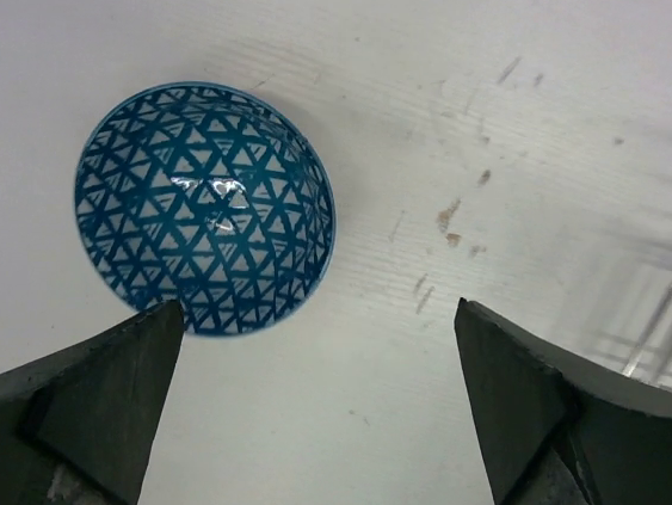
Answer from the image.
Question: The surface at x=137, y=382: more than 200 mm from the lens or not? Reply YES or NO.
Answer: NO

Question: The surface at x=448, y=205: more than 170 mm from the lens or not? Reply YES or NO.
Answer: YES

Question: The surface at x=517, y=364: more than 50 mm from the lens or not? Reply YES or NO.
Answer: YES

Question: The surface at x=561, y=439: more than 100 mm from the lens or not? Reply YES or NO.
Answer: NO

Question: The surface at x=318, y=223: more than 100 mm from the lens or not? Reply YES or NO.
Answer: YES

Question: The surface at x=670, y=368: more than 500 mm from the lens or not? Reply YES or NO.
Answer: NO

